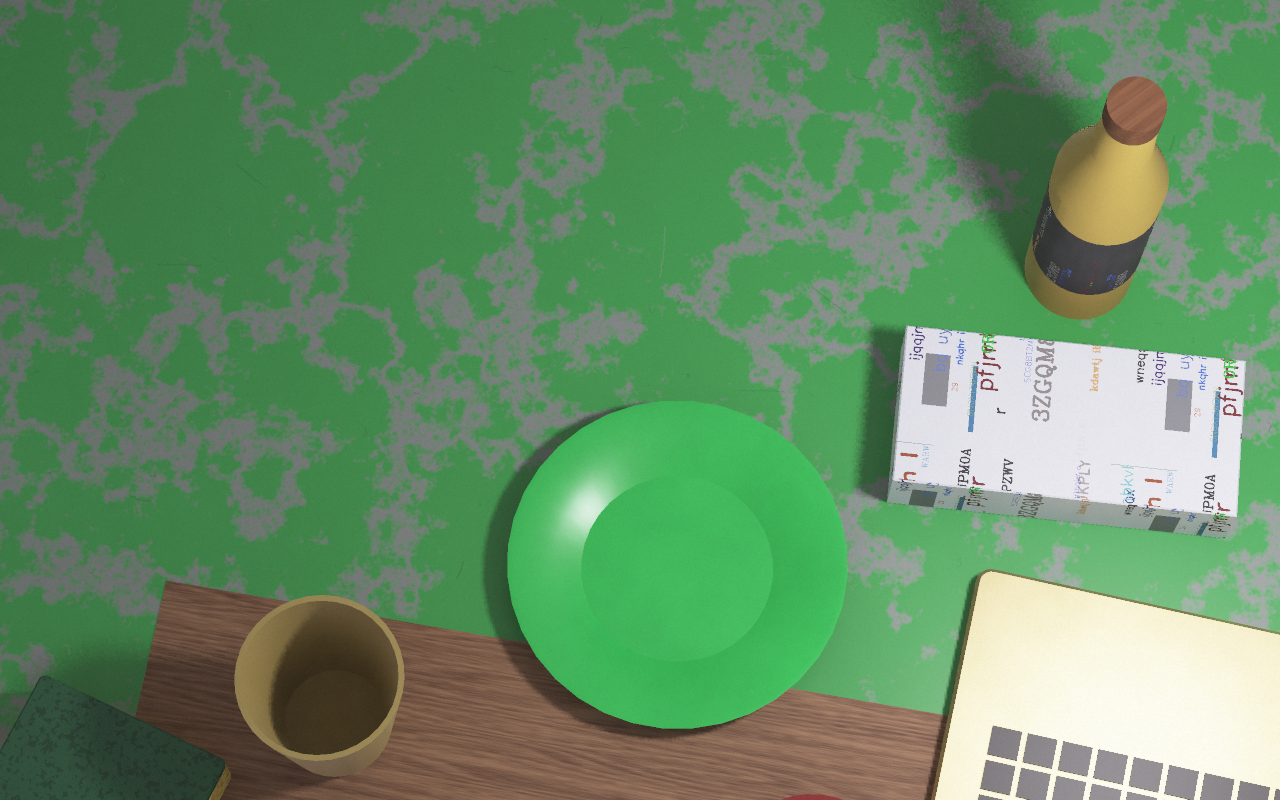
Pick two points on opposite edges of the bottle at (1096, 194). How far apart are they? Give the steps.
Physical size ≈ 5.8 cm
Endpoints: (1050, 179), (1157, 215)
Size in the image = √((1157 − 1050)² + (215 − 179)²) = 113 px
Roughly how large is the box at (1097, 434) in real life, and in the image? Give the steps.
Physical size ≈ 18.6 cm
Endpoints: (895, 413), (1240, 450)
Size in the image = √((1240 − 895)² + (450 − 413)²) = 347 px
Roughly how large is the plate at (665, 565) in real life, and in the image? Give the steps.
Physical size ≈ 18.2 cm
Endpoints: (508, 565), (846, 565)
Size in the image = 846 − 508 = 338 px
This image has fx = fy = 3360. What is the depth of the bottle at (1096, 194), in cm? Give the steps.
Depth = focal length × physical size ÷ size in the image = 3360 × 5.8 ÷ 113 = 172.5 cm
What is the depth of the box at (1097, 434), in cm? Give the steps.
Depth = focal length × physical size ÷ size in the image = 3360 × 18.6 ÷ 347 = 180.1 cm
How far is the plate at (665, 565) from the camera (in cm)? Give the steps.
Depth = focal length × physical size ÷ size in the image = 3360 × 18.2 ÷ 338 = 180.9 cm
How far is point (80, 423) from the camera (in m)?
1.846
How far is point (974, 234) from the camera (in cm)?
188.2
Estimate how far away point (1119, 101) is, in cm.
165.7
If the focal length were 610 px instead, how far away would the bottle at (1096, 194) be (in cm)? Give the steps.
Depth = focal length × physical size ÷ size in the image = 610 × 5.8 ÷ 113 = 31.3 cm
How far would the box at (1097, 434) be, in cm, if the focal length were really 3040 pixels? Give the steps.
Depth = focal length × physical size ÷ size in the image = 3040 × 18.6 ÷ 347 = 163.0 cm
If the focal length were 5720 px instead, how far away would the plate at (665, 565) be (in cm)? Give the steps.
Depth = focal length × physical size ÷ size in the image = 5720 × 18.2 ÷ 338 = 308.0 cm
